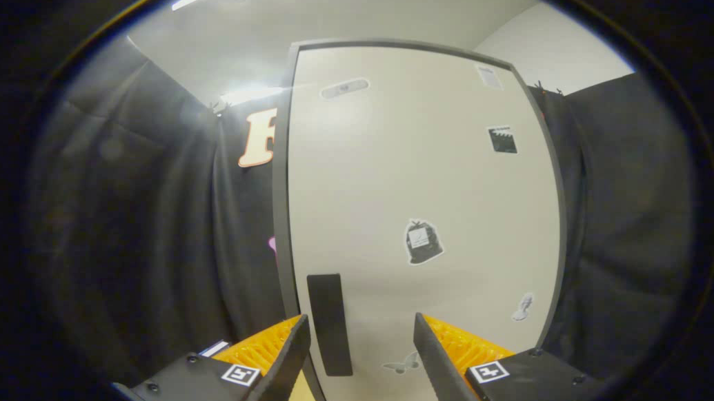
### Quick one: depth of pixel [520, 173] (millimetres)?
Approx. 229 millimetres

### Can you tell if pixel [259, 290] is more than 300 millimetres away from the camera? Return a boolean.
True

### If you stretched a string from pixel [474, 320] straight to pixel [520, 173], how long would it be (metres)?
Approx. 0.22 metres

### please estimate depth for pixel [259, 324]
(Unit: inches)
Approx. 25 inches

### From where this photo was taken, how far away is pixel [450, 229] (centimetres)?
Approx. 22 centimetres

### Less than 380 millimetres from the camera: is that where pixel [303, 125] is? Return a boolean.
True

